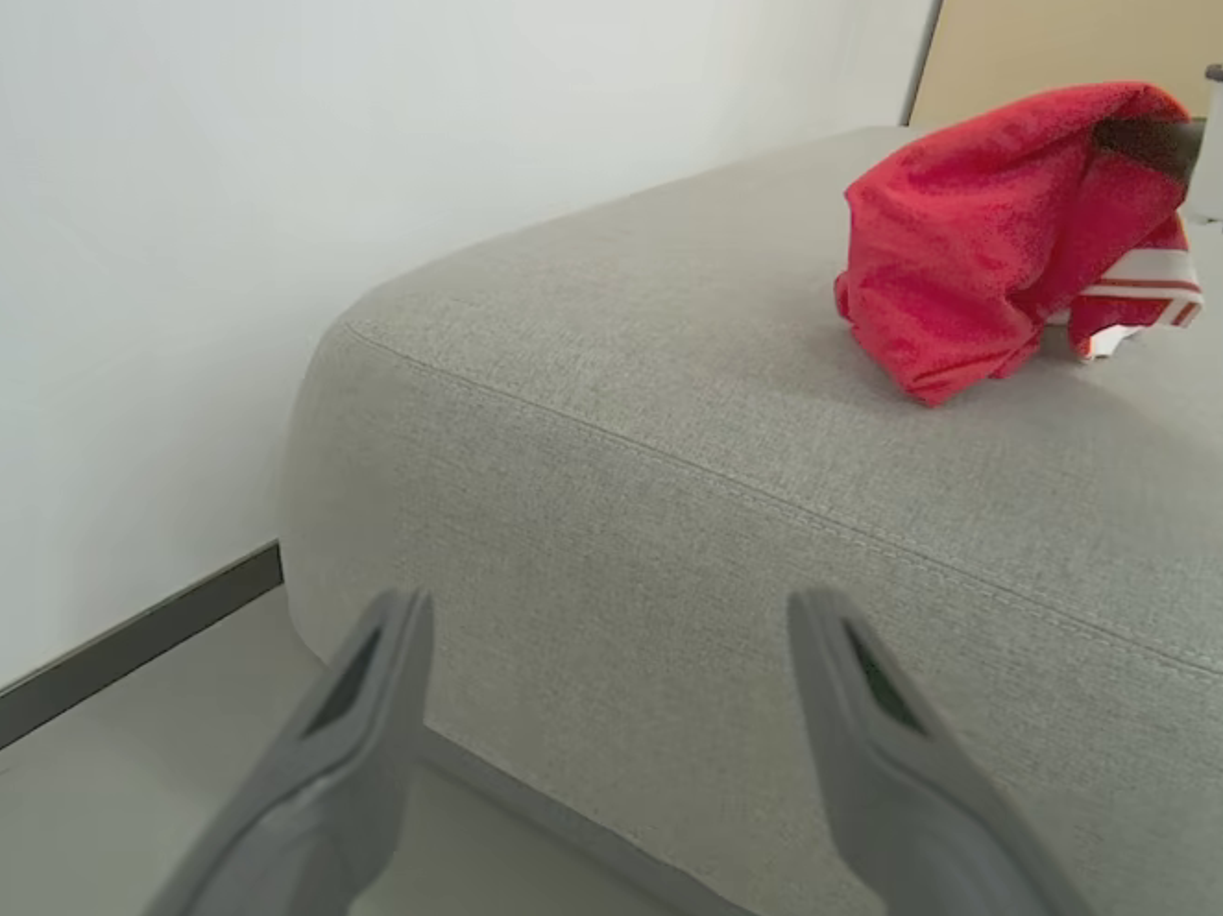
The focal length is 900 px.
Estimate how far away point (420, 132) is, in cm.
75.4
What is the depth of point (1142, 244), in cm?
41.6
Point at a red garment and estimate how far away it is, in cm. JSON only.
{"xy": [983, 235], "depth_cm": 39.9}
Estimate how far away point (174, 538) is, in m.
0.711
